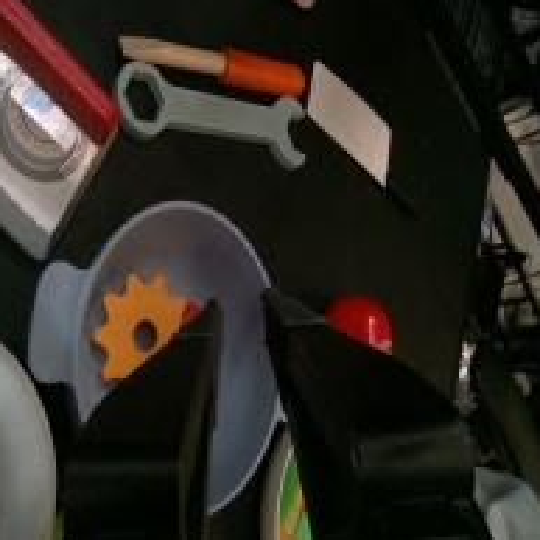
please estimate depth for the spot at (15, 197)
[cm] About 17.8 cm
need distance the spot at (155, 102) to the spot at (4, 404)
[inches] About 7.1 in
